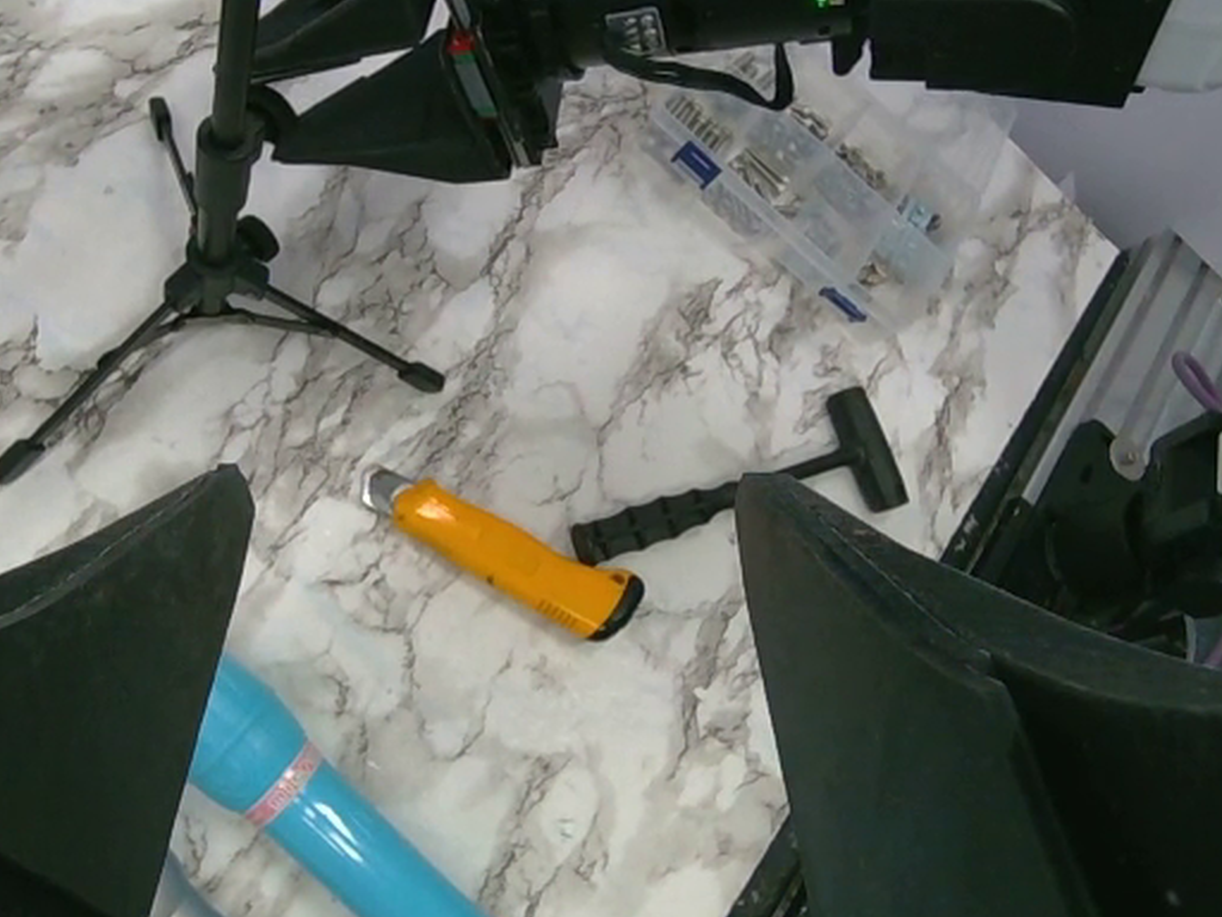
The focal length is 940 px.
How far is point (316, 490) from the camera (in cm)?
43.5
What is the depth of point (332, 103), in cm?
34.2
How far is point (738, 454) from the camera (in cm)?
52.1
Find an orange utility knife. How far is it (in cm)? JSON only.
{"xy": [583, 598], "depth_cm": 43.8}
